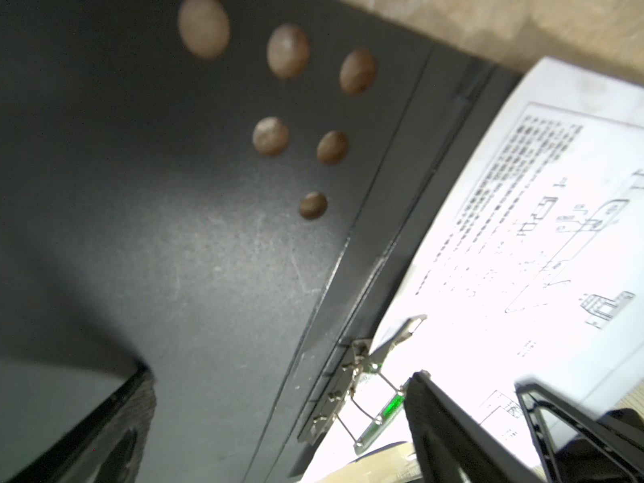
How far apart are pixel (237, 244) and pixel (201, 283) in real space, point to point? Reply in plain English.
Around 0.015 m, point to point.
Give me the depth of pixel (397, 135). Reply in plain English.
0.069 m, roughly.
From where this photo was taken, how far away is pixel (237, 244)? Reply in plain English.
Looks like 0.068 m.
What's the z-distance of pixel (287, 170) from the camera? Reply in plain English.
0.062 m or so.
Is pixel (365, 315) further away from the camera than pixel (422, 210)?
Yep.
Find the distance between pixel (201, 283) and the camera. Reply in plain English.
The camera is 0.071 m from pixel (201, 283).
